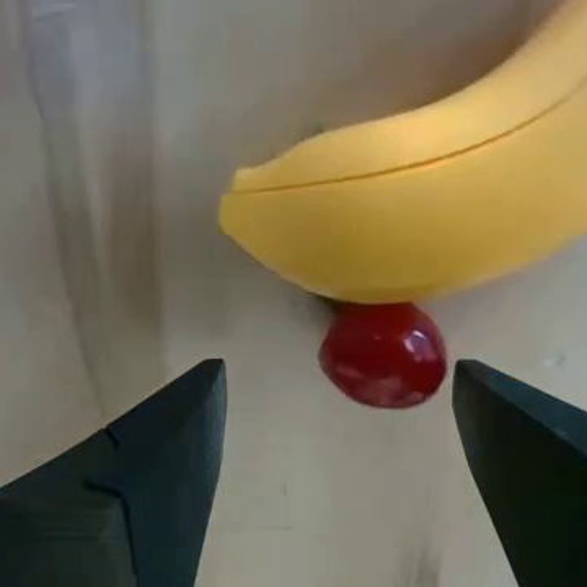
The banana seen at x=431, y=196 relative to the end effector axis, up/down, as seen from the wrist camera? Measure in cm. Use signs: + is down.
=> -4.0
